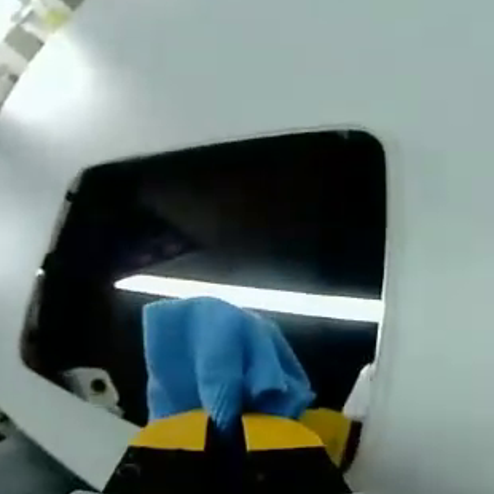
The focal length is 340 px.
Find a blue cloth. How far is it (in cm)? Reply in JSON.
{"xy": [217, 357], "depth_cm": 10.9}
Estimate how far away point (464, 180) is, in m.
0.113
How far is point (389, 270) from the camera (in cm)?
12.0
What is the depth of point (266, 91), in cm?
18.8
